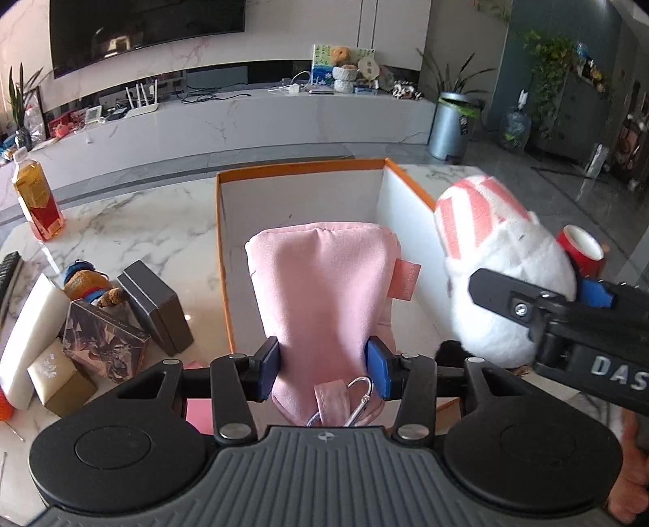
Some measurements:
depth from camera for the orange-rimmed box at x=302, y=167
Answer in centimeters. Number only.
32.4
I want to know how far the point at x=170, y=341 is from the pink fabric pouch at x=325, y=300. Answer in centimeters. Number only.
18.9
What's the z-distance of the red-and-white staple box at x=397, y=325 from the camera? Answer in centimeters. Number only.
Not in this picture
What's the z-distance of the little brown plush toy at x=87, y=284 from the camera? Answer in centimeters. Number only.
25.7
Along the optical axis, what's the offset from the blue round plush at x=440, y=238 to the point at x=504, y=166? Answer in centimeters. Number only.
Blue round plush not visible
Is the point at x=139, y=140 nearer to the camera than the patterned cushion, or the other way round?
Not in view
